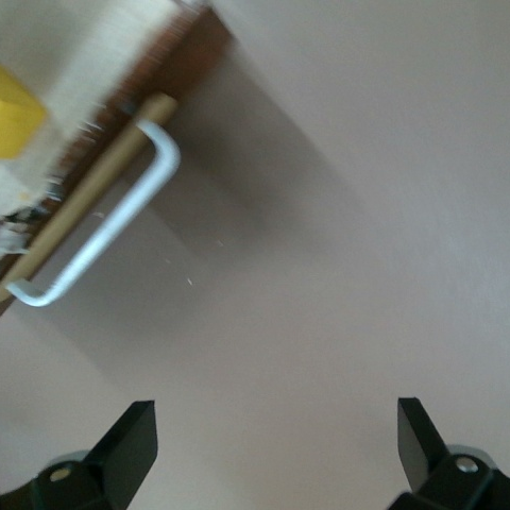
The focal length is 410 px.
Q: Which side would I find the handle at pixel (164, 167) on relative to my fingers, left or right?
A: left
Q: For a student exercise: find the displacement, in the gripper frame, from the fingertips to the small bright yellow block at pixel (2, 116). [metres] Use signs: + is right and up and forward.
A: (-0.187, +0.139, +0.123)
Q: Up-down offset from the TCP line to the handle at pixel (164, 167), per the wrist camera? [metres] Use signs: + is up.
A: +0.106
Q: Along the approach vector, what's the offset from the TCP to the handle at pixel (164, 167)? [metres]
A: 0.127
